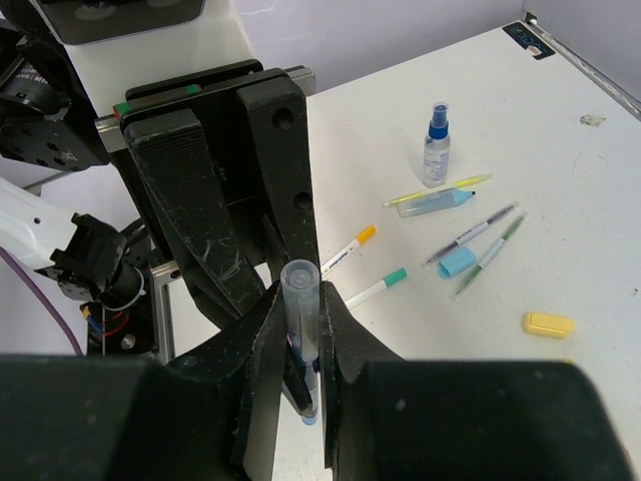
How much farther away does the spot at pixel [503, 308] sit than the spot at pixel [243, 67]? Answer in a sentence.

Along the optical axis, the spot at pixel [503, 308] is offset behind the spot at pixel [243, 67] by 30.8 cm.

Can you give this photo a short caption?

Robot gripper holding a pen

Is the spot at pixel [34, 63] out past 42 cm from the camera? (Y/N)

N.

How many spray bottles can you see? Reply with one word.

One

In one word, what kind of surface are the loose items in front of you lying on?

Table

